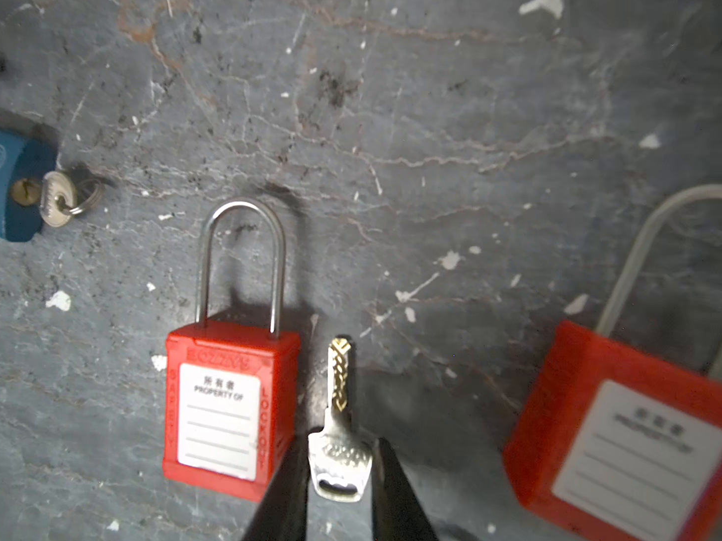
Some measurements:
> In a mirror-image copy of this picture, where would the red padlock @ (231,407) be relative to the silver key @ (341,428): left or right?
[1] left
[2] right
2
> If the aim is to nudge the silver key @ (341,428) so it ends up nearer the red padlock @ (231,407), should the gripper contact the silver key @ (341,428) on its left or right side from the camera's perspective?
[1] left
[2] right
2
